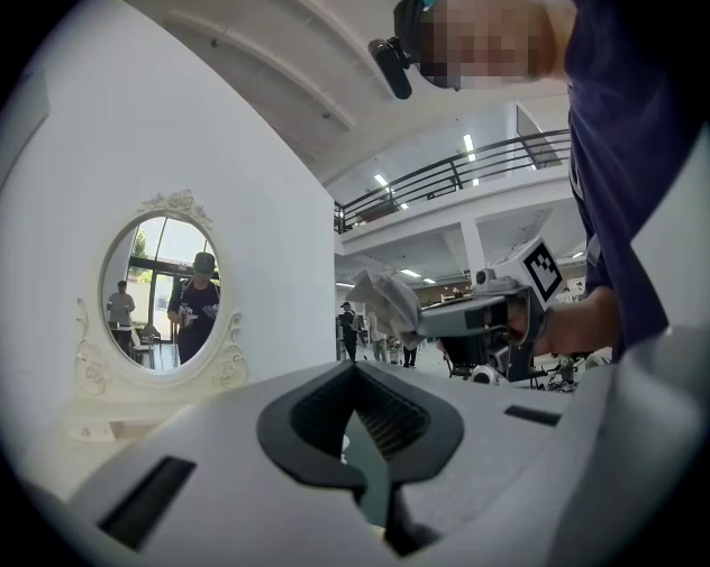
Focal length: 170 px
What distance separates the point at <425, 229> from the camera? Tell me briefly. Looking through the camera, the point at <425, 229> is about 254.4 centimeters away.
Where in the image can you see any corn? This photo doesn't show any corn.
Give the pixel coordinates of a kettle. I don't see the kettle anywhere in the frame.
